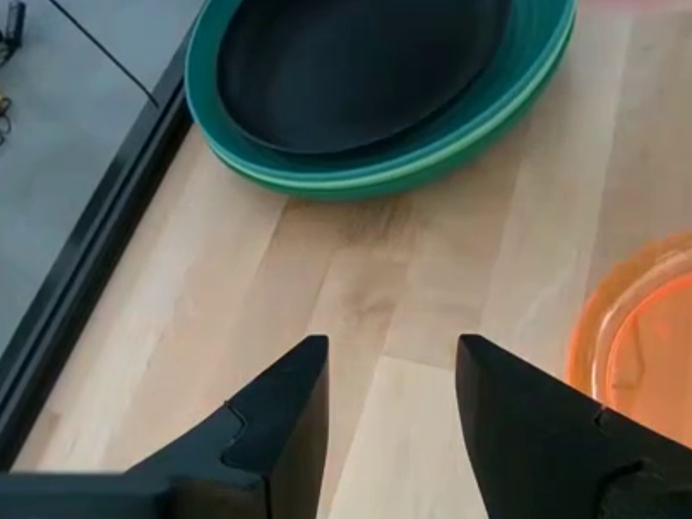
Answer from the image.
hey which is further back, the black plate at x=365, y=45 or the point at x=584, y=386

black plate at x=365, y=45

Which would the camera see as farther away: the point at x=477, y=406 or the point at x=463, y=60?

point at x=463, y=60

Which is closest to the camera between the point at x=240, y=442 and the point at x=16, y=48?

point at x=240, y=442

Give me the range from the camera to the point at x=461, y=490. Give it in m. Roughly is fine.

0.25

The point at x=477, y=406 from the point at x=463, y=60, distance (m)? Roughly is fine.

0.27

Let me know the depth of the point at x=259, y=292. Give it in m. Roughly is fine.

0.34

